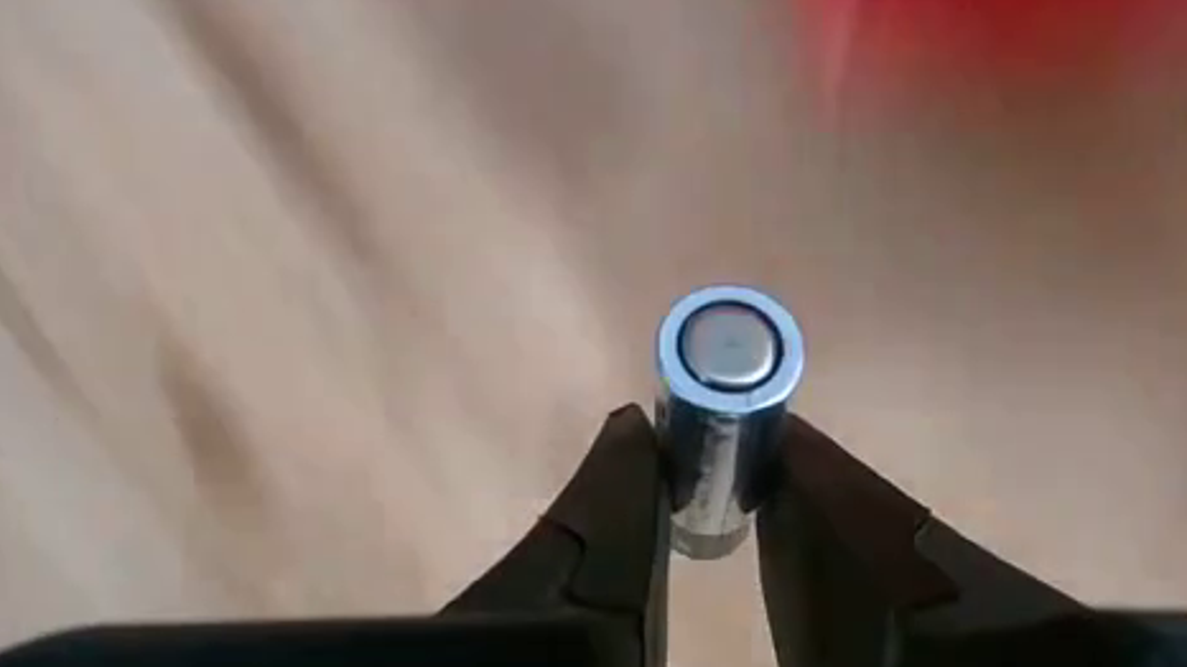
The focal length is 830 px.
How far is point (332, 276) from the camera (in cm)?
20.0
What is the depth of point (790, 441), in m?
0.093
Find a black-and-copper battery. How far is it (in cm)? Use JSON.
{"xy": [727, 334], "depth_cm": 7.8}
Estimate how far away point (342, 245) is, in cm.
19.7
